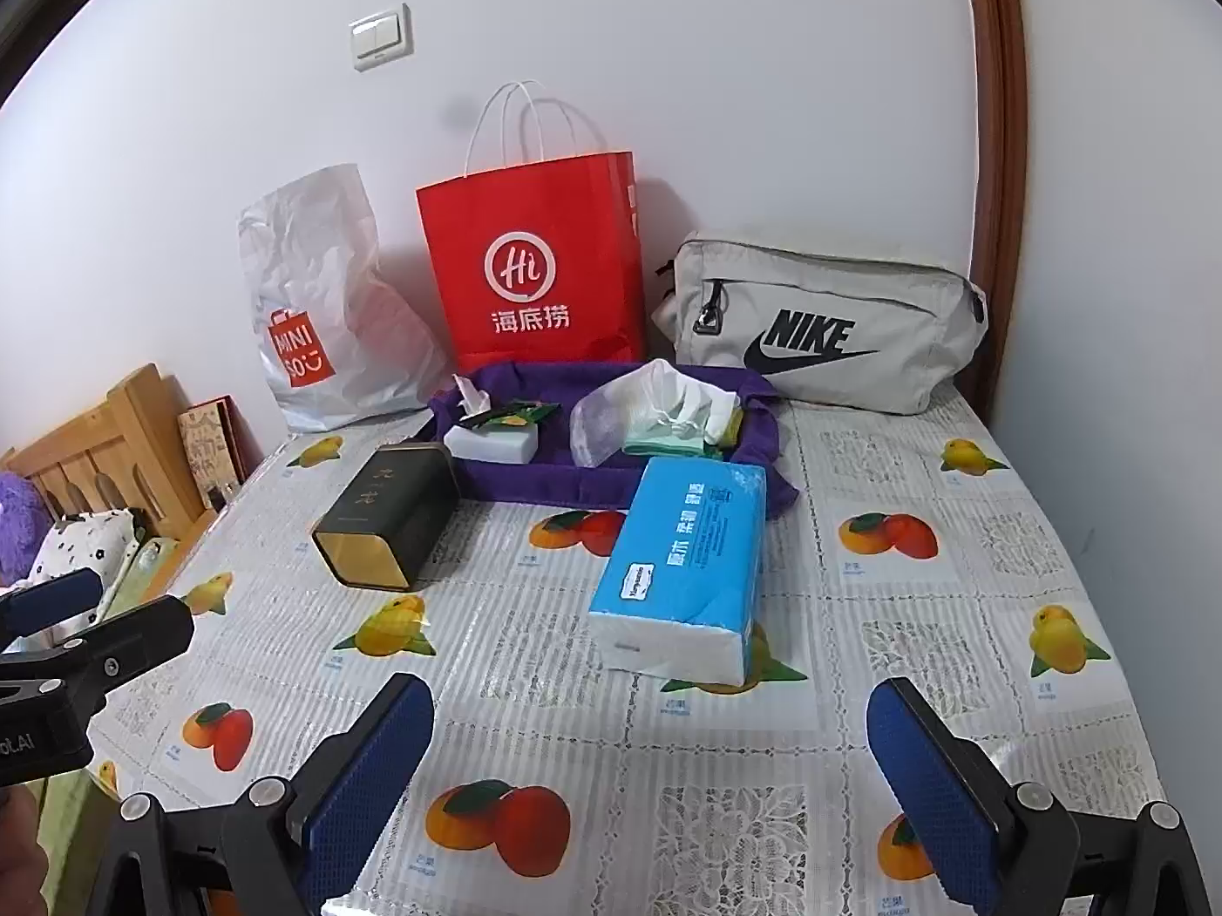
1. The dark green box and the red paper bag near (535, 247): which of them is farther from the lens?
It would be the red paper bag.
2. What gripper opening do I need for the blue tissue pack?
3.5 inches or so.
3. From the camera, how far is the white Miniso plastic bag near (346, 350)?
It's roughly 20.6 inches from the lens.
4. Compare the depth of the grey Nike pouch and the blue tissue pack. Which is farther?
The grey Nike pouch is further.
